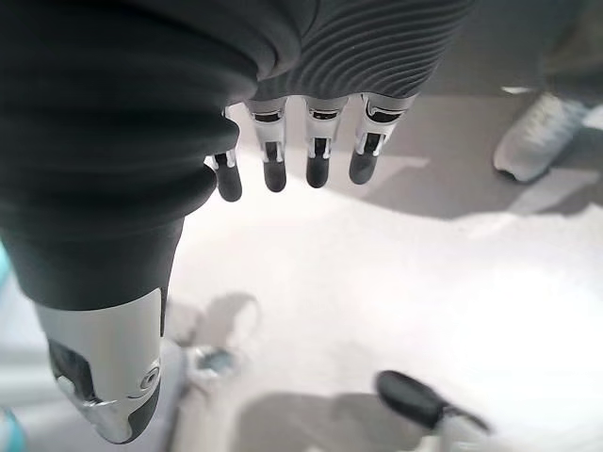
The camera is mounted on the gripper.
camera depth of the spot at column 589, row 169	58 centimetres
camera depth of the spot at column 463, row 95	71 centimetres
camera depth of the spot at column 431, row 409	51 centimetres
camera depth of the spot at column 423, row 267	62 centimetres
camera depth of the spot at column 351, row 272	67 centimetres
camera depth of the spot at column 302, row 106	85 centimetres
